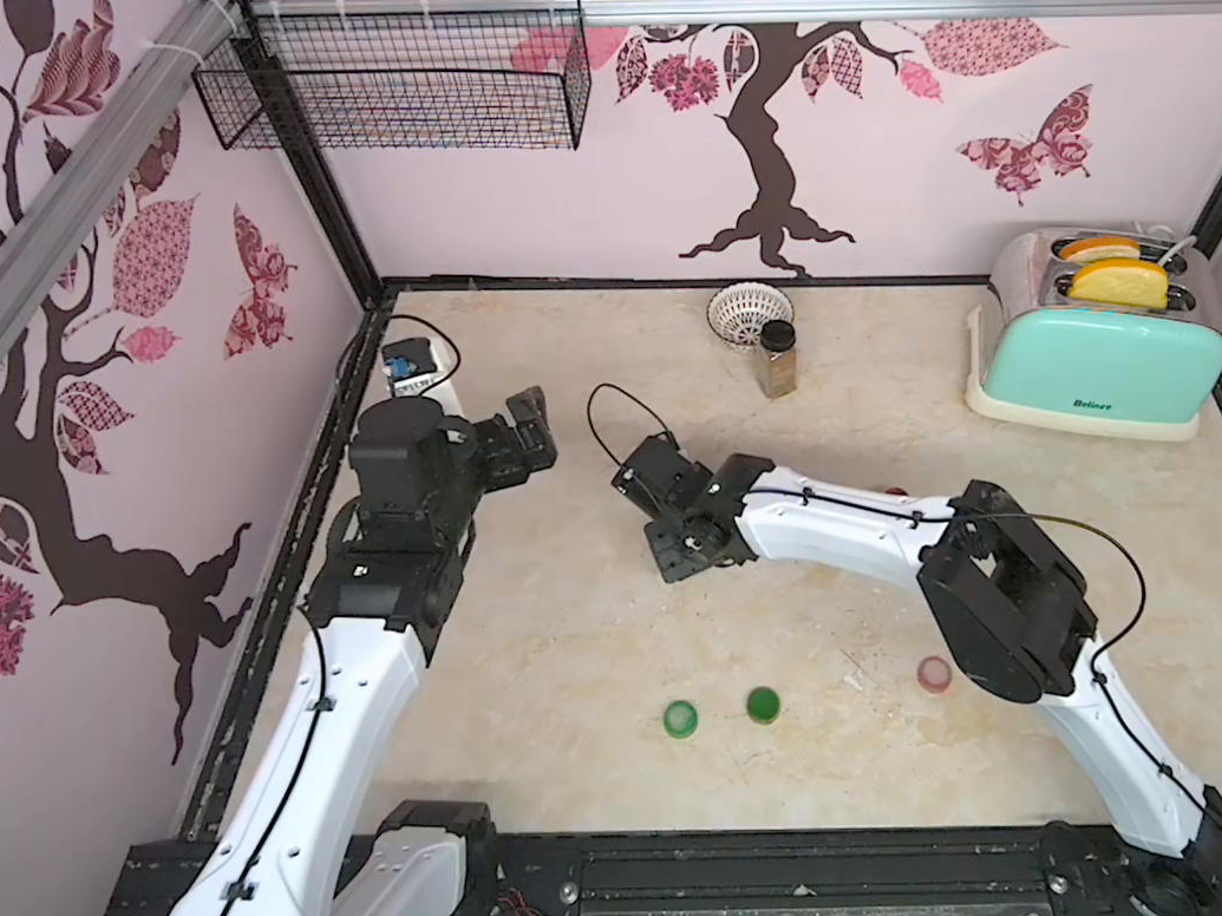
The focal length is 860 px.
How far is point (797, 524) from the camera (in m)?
0.651
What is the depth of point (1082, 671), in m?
0.589
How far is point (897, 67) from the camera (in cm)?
103.0
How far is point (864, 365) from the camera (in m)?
1.147
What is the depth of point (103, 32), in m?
0.758
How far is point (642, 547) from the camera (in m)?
0.968
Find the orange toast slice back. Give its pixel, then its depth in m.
(1090, 248), 0.985 m
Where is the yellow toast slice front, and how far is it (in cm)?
(1132, 283), 95.3 cm
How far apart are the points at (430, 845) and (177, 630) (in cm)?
40.3
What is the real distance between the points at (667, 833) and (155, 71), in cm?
85.2
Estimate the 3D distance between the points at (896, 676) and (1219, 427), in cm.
54.1
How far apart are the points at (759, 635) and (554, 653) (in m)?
0.216
